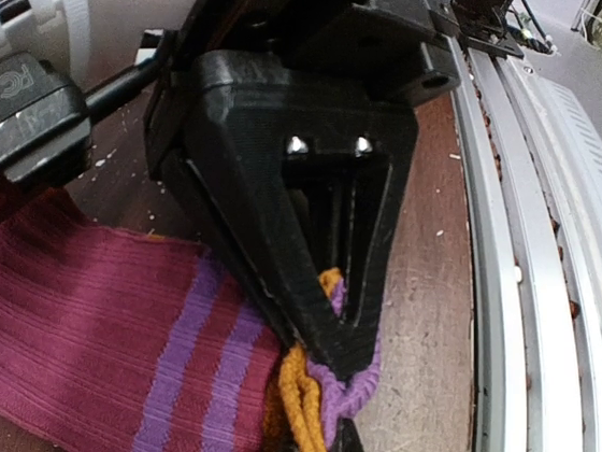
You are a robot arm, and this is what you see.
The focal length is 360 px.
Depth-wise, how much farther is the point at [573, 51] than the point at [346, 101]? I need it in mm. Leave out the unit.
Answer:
268
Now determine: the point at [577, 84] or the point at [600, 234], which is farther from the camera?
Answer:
point at [577, 84]
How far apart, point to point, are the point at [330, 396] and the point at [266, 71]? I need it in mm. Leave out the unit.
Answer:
77
